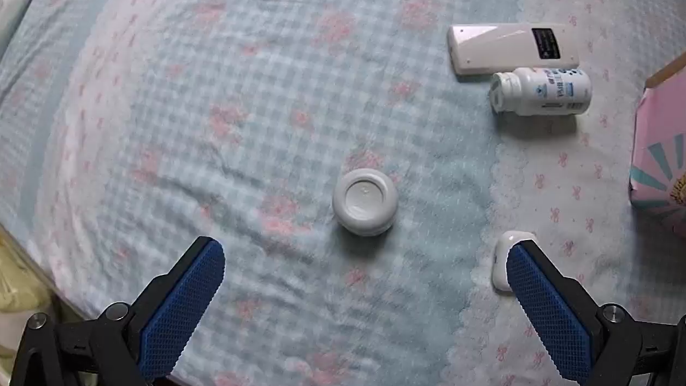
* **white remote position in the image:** (513, 50)
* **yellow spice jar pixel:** can't see any yellow spice jar
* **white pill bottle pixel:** (541, 91)
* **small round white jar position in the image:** (365, 202)
